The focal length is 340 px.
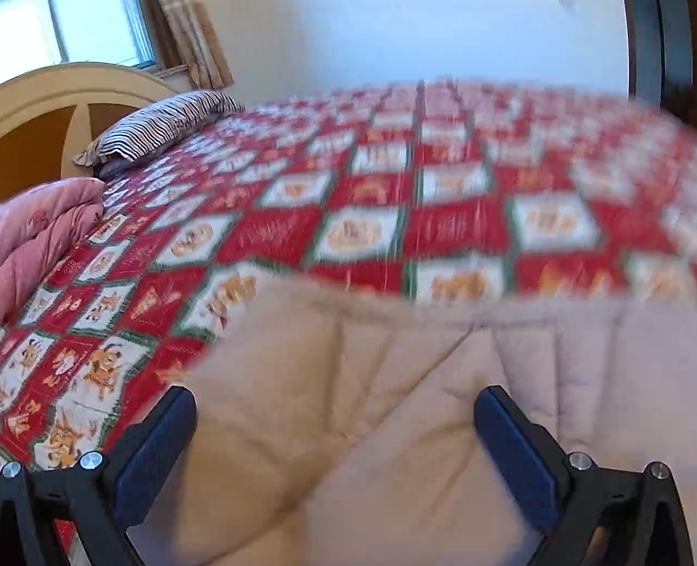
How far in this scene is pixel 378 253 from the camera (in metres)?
0.283

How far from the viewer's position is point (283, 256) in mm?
301

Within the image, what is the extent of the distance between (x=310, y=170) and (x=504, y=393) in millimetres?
412

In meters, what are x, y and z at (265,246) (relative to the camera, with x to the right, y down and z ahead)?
(-0.080, -0.036, 0.318)

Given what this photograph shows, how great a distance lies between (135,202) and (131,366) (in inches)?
18.42

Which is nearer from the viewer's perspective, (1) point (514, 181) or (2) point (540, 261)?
(2) point (540, 261)

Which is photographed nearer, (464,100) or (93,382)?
(93,382)

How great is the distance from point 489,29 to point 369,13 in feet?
2.149

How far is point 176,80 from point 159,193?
4.117ft

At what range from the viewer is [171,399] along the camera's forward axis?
0.308 feet

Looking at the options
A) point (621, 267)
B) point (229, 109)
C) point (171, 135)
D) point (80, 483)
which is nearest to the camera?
point (80, 483)

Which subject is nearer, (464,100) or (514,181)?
(514,181)

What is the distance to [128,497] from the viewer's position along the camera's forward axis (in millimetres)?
54

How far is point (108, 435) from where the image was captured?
0.174m

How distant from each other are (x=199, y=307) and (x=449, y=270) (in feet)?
0.681

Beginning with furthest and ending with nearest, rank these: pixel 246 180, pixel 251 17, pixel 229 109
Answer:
pixel 251 17, pixel 229 109, pixel 246 180

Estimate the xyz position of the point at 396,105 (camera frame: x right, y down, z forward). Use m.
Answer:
(0.118, -0.422, 0.711)

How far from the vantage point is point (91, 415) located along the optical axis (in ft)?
0.616

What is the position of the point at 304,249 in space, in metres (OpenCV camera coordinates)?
(-0.040, -0.030, 0.305)

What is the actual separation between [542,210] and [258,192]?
337mm

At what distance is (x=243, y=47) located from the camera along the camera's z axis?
154.2 centimetres

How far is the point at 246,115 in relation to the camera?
103.9cm

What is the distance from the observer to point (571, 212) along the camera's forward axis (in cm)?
27.5
